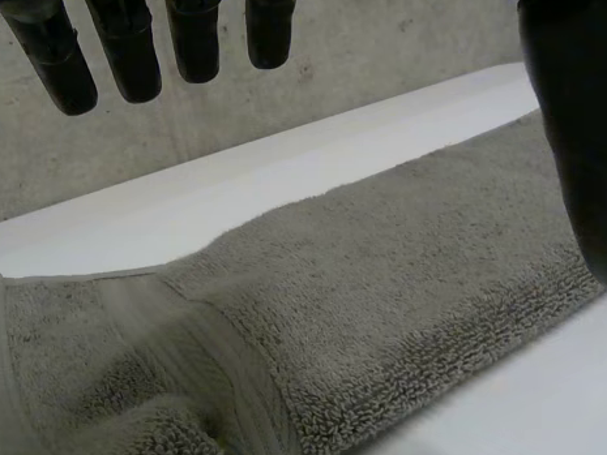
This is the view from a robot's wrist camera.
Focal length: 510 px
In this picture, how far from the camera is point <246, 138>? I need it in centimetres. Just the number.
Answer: 73.1
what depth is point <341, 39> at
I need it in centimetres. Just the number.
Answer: 78.4
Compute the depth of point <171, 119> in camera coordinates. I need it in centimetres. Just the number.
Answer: 66.6
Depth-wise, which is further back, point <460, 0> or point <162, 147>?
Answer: point <460, 0>
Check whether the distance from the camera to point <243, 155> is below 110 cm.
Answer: yes
